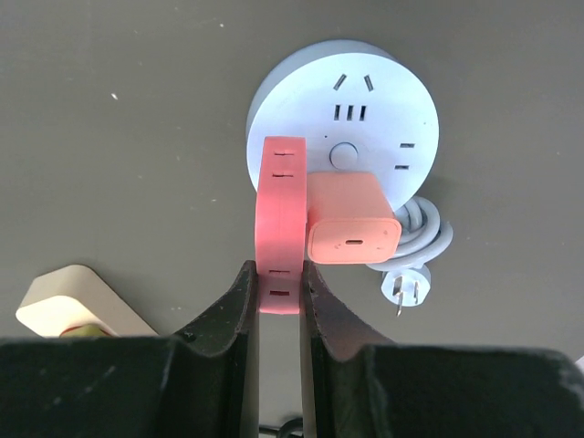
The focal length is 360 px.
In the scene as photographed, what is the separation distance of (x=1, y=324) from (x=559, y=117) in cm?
42.2

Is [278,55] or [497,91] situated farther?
[497,91]

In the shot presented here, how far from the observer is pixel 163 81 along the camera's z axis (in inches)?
7.13

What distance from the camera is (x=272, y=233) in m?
0.117

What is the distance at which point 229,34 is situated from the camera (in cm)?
17.2

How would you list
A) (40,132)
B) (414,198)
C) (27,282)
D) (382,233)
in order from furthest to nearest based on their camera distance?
(27,282) > (414,198) > (40,132) > (382,233)

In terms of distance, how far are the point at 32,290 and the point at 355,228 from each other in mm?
224

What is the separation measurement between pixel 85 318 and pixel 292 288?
0.180m

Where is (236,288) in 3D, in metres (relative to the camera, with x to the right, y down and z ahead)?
(-0.017, 0.021, 0.111)

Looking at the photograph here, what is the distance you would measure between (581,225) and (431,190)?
5.64 inches

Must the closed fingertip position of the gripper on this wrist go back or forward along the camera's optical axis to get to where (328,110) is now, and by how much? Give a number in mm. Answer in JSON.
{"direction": "forward", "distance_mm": 22}

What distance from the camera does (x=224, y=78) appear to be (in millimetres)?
184

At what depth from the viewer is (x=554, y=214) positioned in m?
0.270

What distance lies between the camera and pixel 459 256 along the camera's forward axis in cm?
28.6

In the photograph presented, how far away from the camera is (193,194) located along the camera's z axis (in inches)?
8.83

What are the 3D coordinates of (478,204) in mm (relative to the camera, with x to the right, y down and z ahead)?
(134, -12, 255)

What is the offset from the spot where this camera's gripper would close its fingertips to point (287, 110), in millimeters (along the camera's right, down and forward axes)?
(2, -73, 19)

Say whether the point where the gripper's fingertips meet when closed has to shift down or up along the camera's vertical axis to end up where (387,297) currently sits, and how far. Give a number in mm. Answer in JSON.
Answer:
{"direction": "down", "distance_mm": 45}

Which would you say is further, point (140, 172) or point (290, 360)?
point (290, 360)

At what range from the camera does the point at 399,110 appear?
174 millimetres

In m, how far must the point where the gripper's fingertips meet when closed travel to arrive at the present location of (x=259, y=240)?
0.034

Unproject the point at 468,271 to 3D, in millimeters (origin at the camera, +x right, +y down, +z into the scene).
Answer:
(148, 42, 298)

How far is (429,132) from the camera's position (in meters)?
0.182

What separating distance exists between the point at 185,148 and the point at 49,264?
0.441 ft

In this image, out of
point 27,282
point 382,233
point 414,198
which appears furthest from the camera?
point 27,282

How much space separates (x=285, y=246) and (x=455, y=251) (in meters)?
0.209
